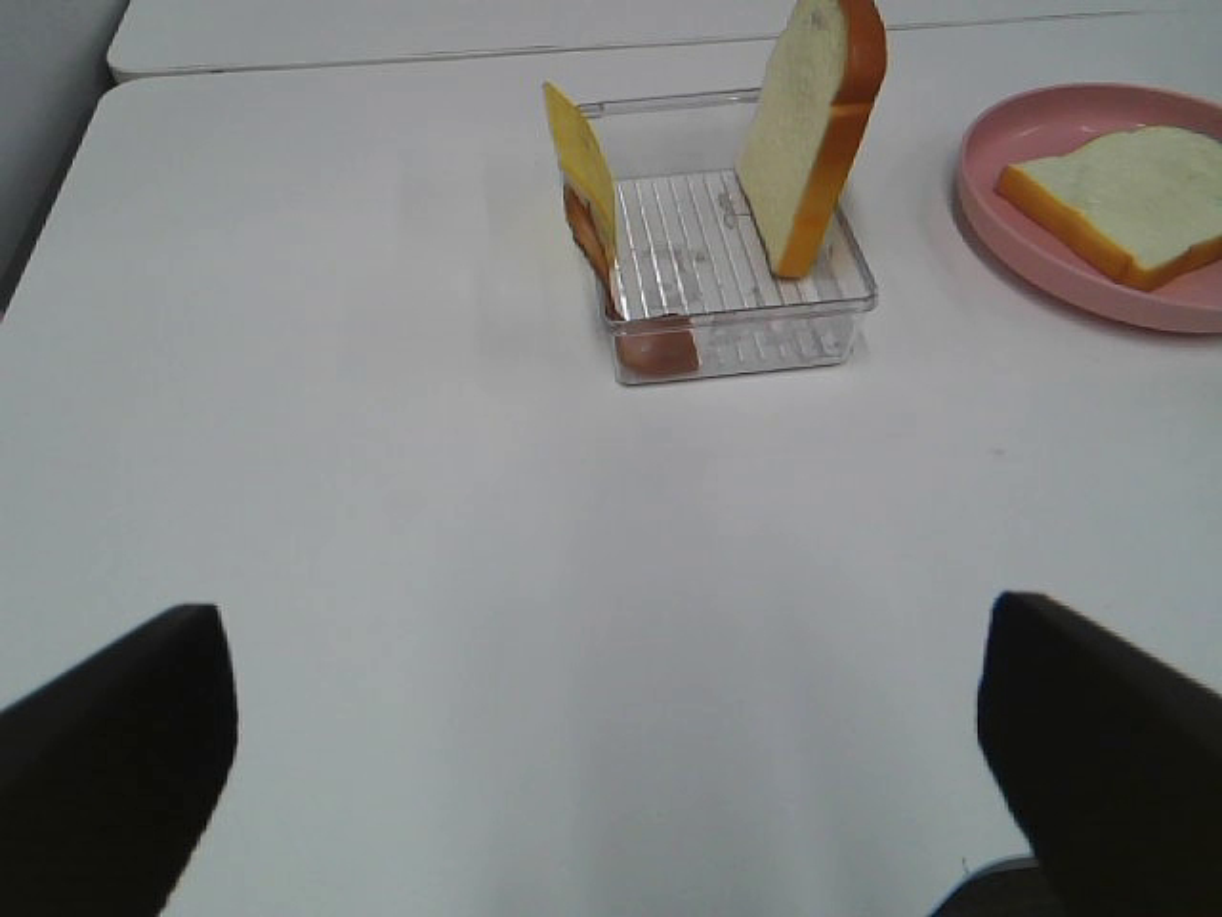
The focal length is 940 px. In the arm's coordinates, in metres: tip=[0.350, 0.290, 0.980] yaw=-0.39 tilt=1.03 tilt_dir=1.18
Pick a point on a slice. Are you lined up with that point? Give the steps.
Slice: pixel (825, 71)
Going straight down, the gripper lands: below the image
Gap right in the image ~ 0.111 m
Gap up in the image ~ 0.371 m
Image right, in the arm's axes = (cos(yaw), sin(yaw)) = (cos(-0.39), sin(-0.39)) = (0.925, -0.380)
Image up, in the arm's axes = (-sin(yaw), cos(yaw)) = (0.380, 0.925)
Move = gap right * image right + gap up * image up = 0.111 * (0.925, -0.380) + 0.371 * (0.380, 0.925) = (0.244, 0.301) m
Target = tip + move = (0.350, 0.290) + (0.244, 0.301) = (0.594, 0.591) m
Distance to move = sqrt(0.244**2 + 0.301**2) = 0.387 m
Lined up (within 0.02 m)? 0.387 >= 0.02, so no
